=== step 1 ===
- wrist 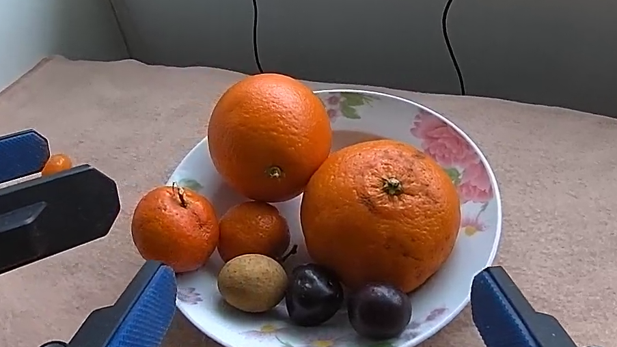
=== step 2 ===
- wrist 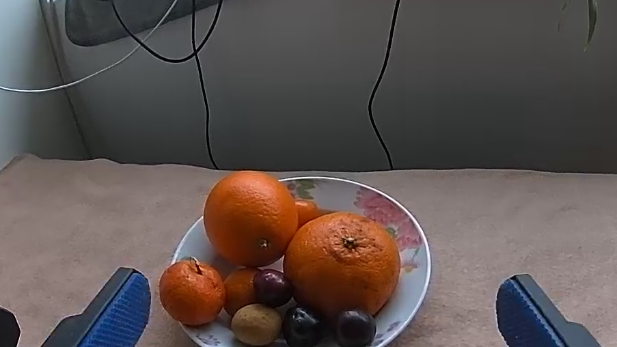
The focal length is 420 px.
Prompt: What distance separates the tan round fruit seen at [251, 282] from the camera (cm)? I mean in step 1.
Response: 16.9 cm.

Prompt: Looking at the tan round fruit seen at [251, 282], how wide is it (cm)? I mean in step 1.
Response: 3.0 cm.

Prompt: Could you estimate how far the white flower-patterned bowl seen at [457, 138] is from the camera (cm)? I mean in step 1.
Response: 23.1 cm.

